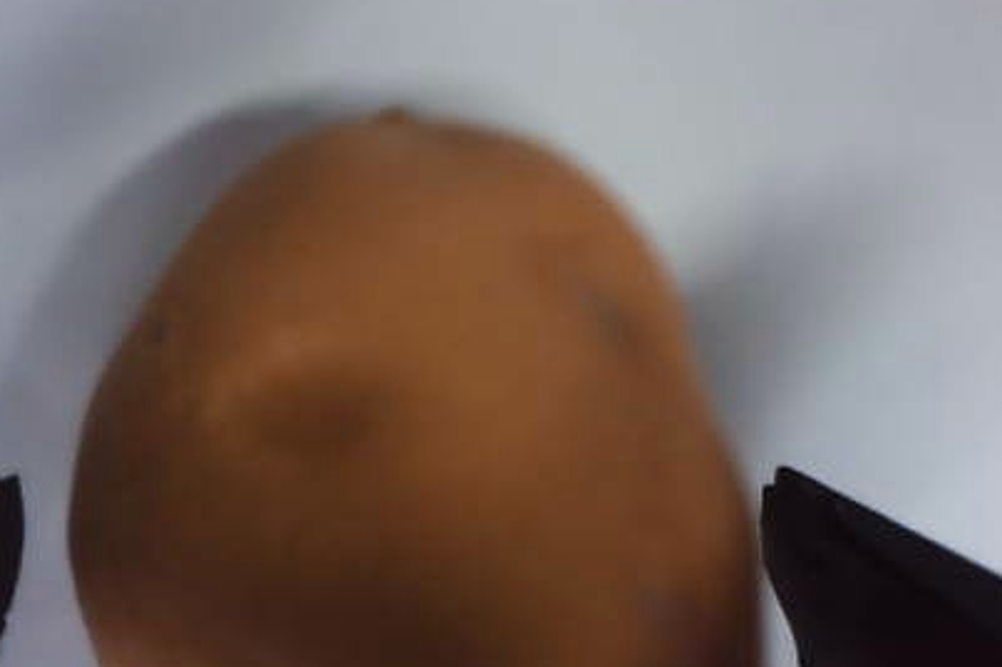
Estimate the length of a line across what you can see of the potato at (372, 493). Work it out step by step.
Real span ≈ 7.5 cm
Opposite edges: (73, 493), (742, 493)
Span in the image = 742 − 73 = 669 px
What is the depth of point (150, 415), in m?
0.12
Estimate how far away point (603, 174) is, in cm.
16.9
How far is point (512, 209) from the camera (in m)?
0.14
